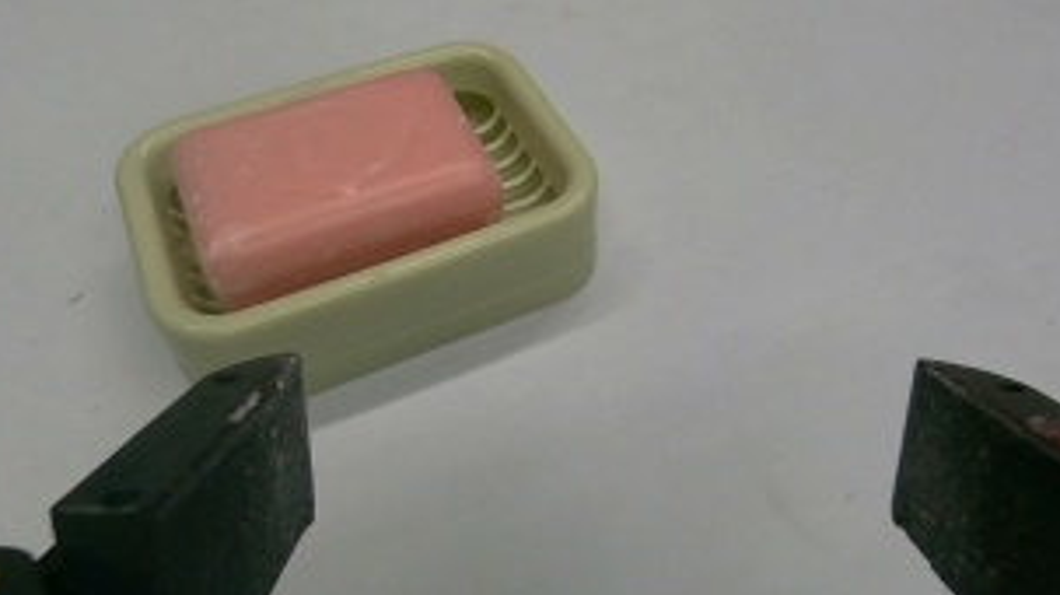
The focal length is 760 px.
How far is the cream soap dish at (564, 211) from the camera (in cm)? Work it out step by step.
Actual size ≈ 12.0 cm
Edge pixels: (140, 289), (584, 152)
Size in pixels = √((584 − 140)² + (289 − 152)²) = 465 px
Depth = focal length × actual size / size in pixels = 760 × 12.0 / 465 = 19.6 cm
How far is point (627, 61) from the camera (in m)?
0.286
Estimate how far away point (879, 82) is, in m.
0.281
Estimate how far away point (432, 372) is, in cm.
21.0
